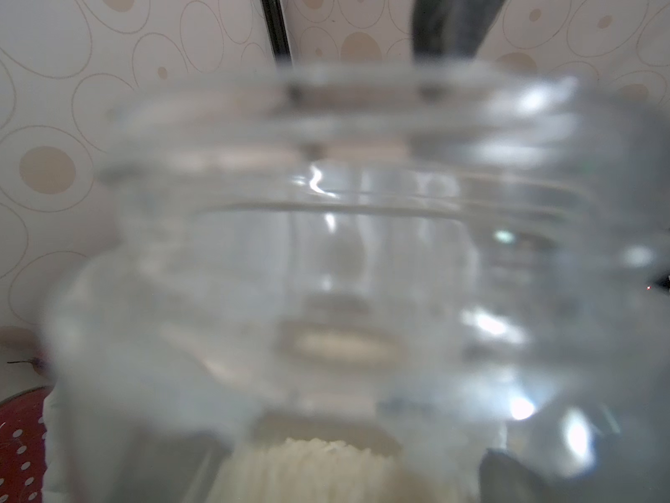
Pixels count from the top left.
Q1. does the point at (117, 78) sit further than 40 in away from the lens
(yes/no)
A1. no

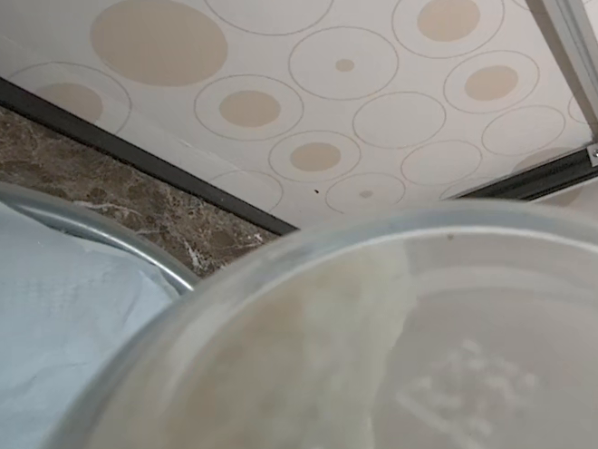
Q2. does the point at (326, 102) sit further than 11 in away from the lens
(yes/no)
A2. yes

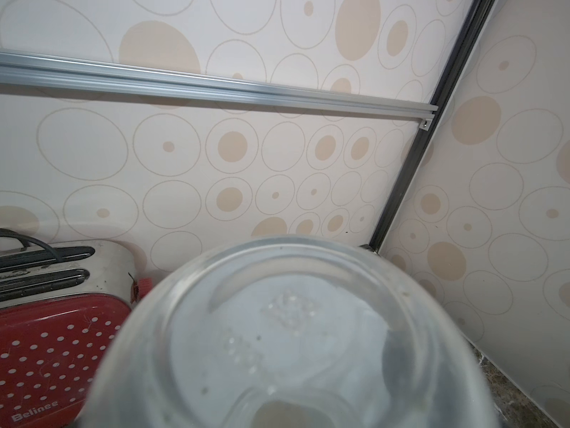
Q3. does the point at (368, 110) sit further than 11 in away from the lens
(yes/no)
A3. yes

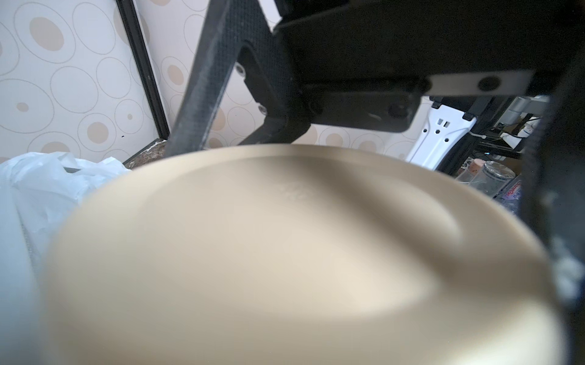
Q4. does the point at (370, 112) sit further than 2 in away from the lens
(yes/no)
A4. yes

